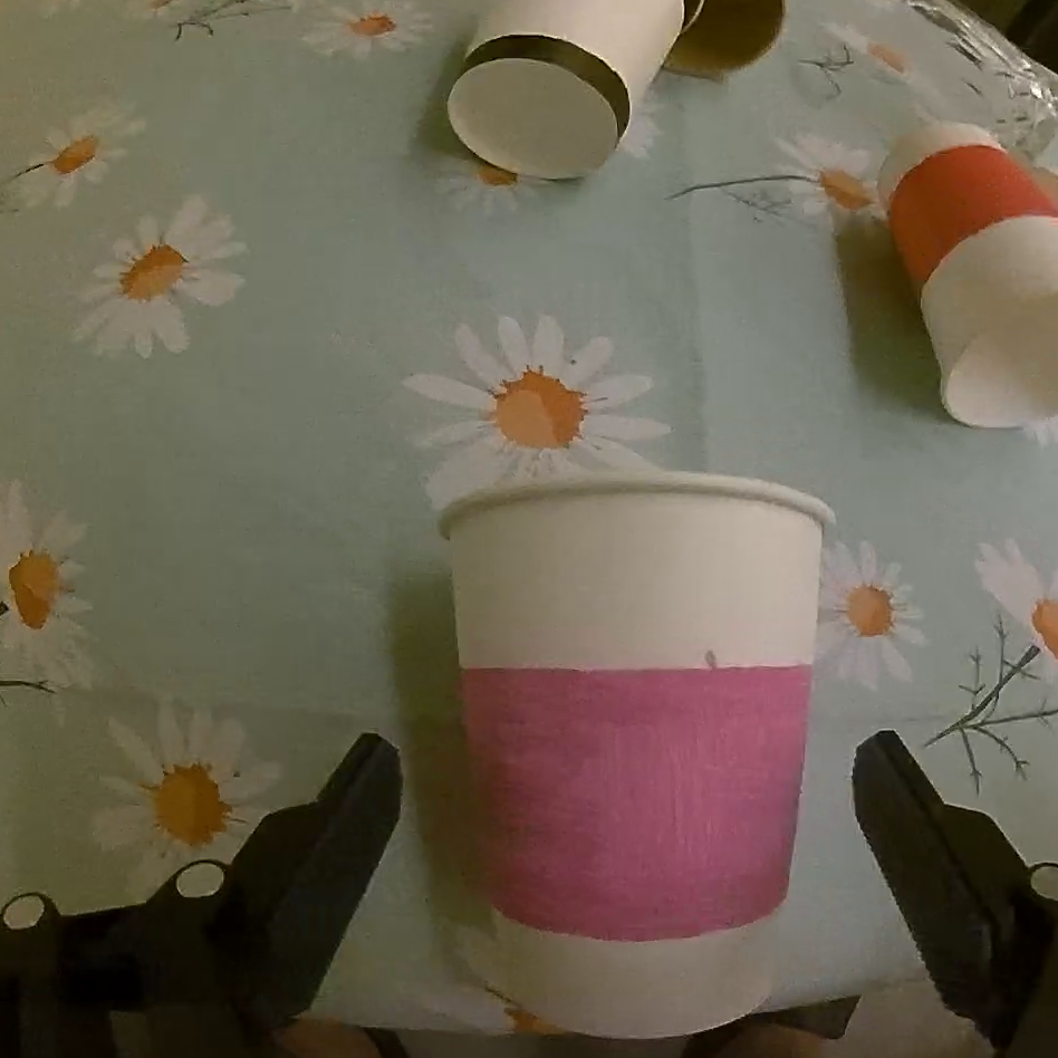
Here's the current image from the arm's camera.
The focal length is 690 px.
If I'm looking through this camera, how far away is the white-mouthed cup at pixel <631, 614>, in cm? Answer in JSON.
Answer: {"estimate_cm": 10.1}
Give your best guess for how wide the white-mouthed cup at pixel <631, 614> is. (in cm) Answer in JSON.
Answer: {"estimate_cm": 5.9}
